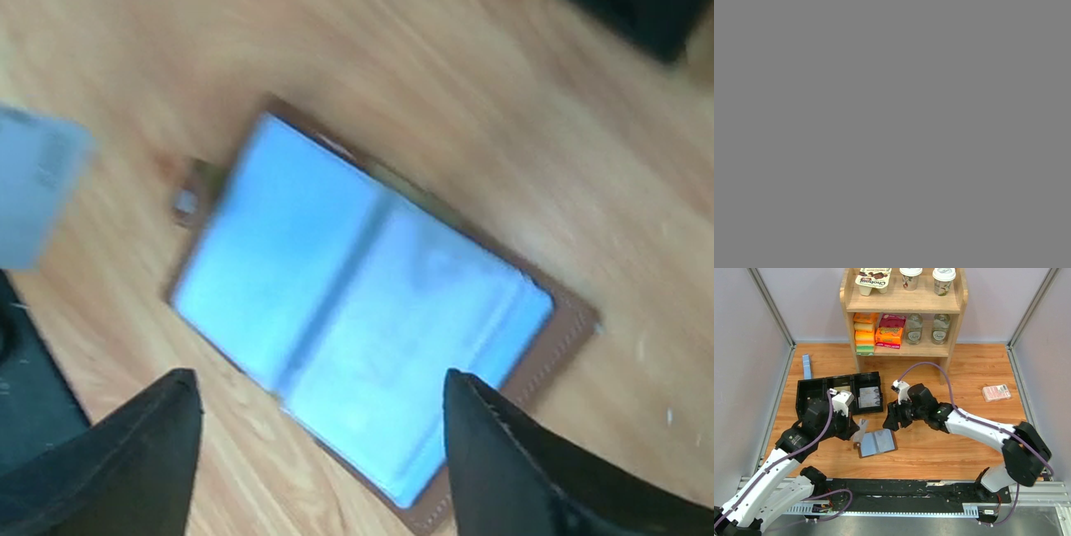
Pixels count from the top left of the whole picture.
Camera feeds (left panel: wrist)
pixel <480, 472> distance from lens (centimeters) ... 11.2
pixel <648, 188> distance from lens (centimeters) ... 23.7
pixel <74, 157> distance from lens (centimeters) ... 15.8
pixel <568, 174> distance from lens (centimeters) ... 24.8
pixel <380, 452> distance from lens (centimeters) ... 26.3
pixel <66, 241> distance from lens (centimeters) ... 35.3
